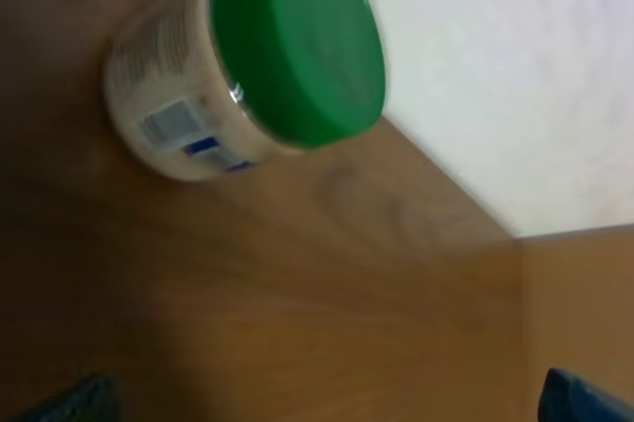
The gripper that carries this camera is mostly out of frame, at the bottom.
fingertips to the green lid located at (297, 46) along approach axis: 0.07 m
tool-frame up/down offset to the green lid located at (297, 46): 0.07 m up
